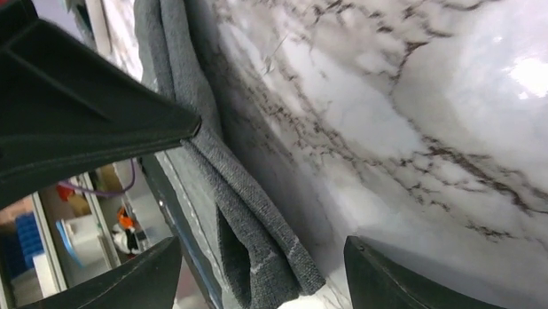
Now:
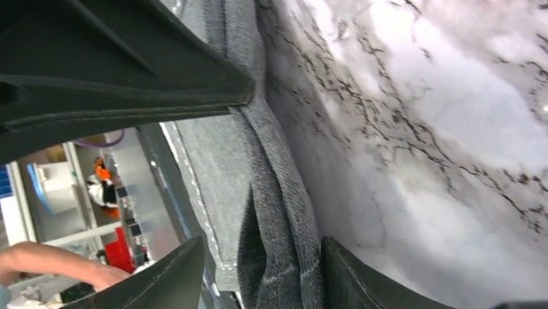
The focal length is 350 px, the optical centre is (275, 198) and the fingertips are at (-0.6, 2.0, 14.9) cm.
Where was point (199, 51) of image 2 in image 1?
[146, 98]
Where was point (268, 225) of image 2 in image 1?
[240, 223]
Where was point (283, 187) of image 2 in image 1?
[242, 193]
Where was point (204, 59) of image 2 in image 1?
[153, 104]
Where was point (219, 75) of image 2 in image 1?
[167, 115]
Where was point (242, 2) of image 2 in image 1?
[182, 54]
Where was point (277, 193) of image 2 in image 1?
[238, 199]
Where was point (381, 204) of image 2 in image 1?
[324, 204]
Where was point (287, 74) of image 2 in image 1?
[241, 106]
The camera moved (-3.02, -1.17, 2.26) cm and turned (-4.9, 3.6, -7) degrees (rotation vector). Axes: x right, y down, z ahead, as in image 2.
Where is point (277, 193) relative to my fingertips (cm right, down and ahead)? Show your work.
Match in image 1: (238, 199)
Lens distortion: small
Corrected for the turn = (238, 199) rotated by (4.9, -3.6, 7) degrees = (217, 163)
Disparity in x = 217 − 277 = -60 px
Pixels from centre = 217 − 275 = -58 px
Depth = (focal length × move right − pixels from centre × move ahead) ÷ disparity = (350 × (-3.02) − (-58) × 2.26) ÷ (-60) = (-1057 − (-131.08)) ÷ (-60) = -925.92 ÷ (-60) = 15.4 cm
Right of the camera = (x − centre x) × depth ÷ focal length = (277 − 275) × 15.4 ÷ 350 = 0.1 cm
Down from the camera = (y − centre y) × depth ÷ focal length = (193 − 198) × 15.4 ÷ 350 = -0.2 cm
From the fingertips = (right, down, depth) − fingertips = (0.1, -0.2, 15.4) − (-0.6, 2.0, 14.9) = (0.7, -2.2, 0.5) cm
Between the fingers? no
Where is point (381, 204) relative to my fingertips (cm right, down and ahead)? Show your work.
Match in image 1: (324, 204)
Lens distortion: small
Corrected for the turn = (324, 204) rotated by (4.9, -3.6, 7) degrees = (303, 179)
Disparity in x = 303 − 381 = -78 px
Pixels from centre = 303 − 275 = 28 px
Depth = (focal length × move right − pixels from centre × move ahead) ÷ disparity = (350 × (-3.02) − 28 × 2.26) ÷ (-78) = (-1057 − 63.28) ÷ (-78) = -1120.28 ÷ (-78) = 14.4 cm
Right of the camera = (x − centre x) × depth ÷ focal length = (381 − 275) × 14.4 ÷ 350 = 4.4 cm
Down from the camera = (y − centre y) × depth ÷ focal length = (204 − 198) × 14.4 ÷ 350 = 0.2 cm
From the fingertips = (right, down, depth) − fingertips = (4.4, 0.2, 14.4) − (-0.6, 2.0, 14.9) = (5.0, -1.8, -0.5) cm
Between the fingers? no
